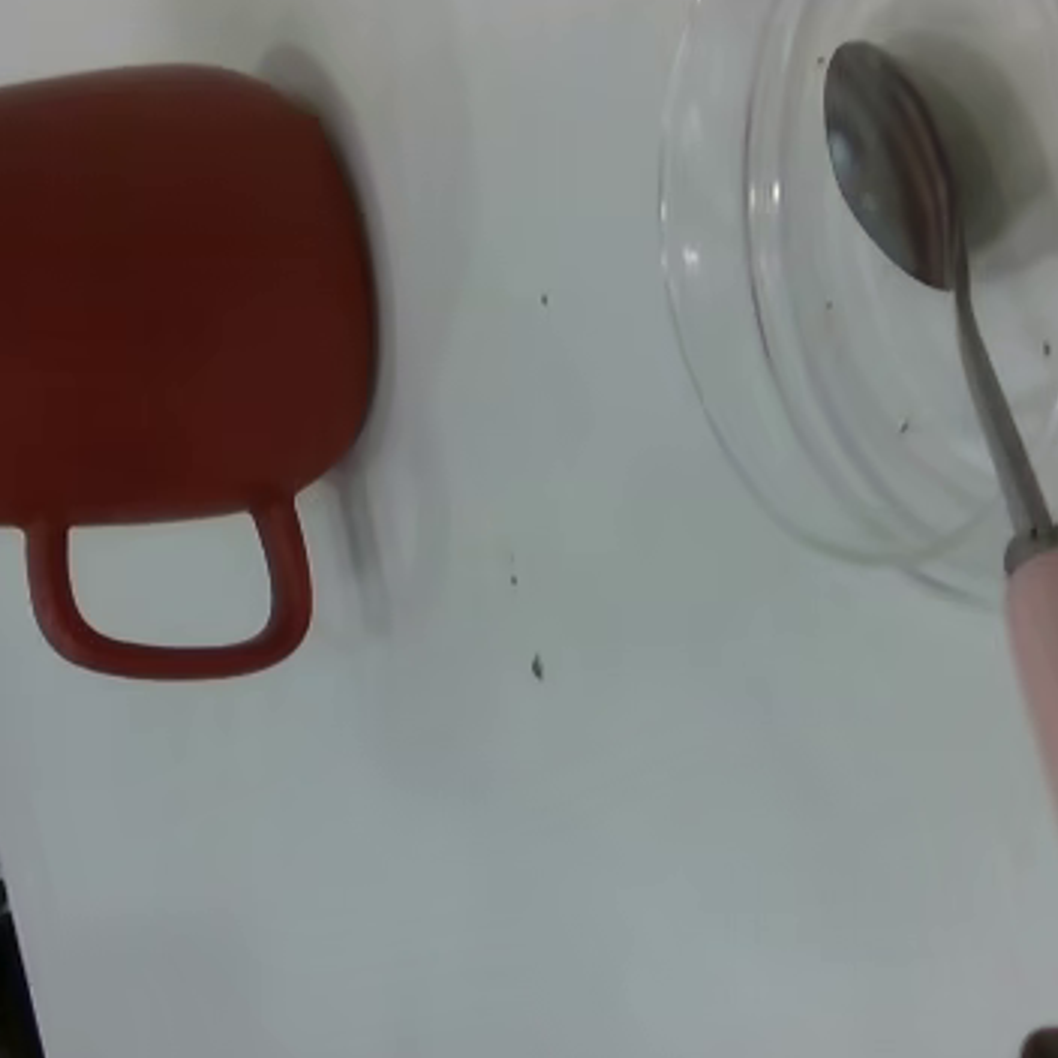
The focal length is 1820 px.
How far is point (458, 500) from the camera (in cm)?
35.1
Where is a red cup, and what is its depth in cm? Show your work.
Position in the image: (121, 311)
Opposite edges: (80, 75), (181, 677)
Size in the image = √((181 - 80)² + (677 - 75)²) = 610 px
True size ≈ 12.1 cm
Distance from the camera = focal length · true size / size in the image = 1820 · 12.1 / 610 = 36.1 cm
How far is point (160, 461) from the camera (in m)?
0.358
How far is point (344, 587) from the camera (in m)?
0.417
